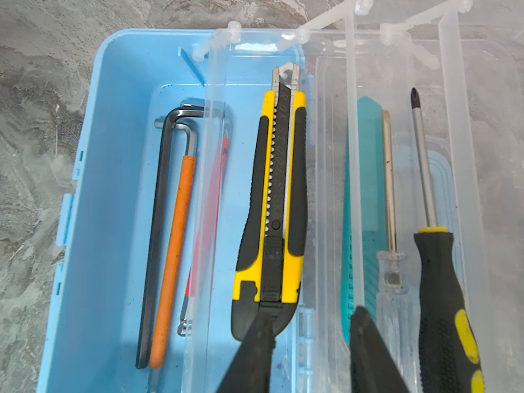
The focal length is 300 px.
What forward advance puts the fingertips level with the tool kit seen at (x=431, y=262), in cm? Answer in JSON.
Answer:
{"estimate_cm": 4.6}
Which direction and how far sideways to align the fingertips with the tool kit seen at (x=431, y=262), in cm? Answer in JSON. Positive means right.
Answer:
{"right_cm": 6.2}
